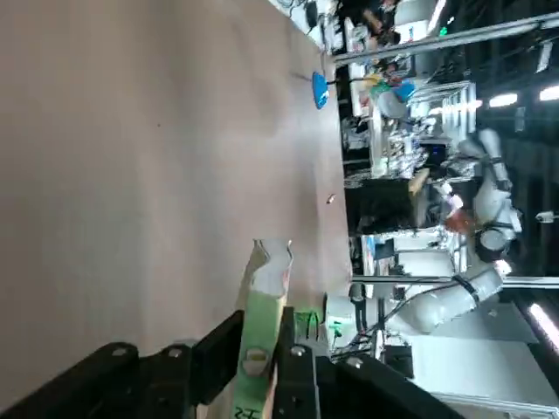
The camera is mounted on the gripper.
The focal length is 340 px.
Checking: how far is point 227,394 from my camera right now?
approximately 11.3 centimetres
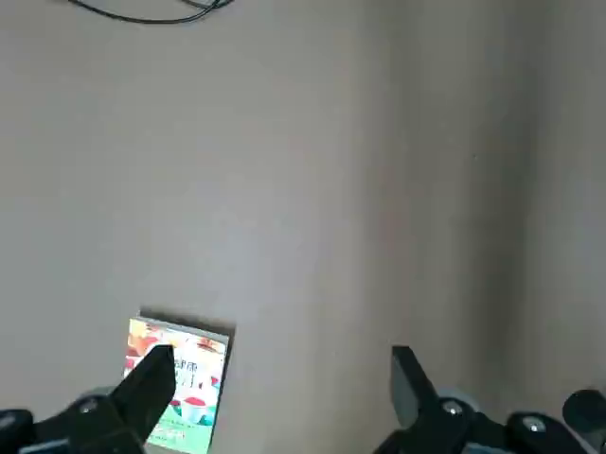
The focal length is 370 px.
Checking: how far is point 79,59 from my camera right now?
approximately 59.5 centimetres
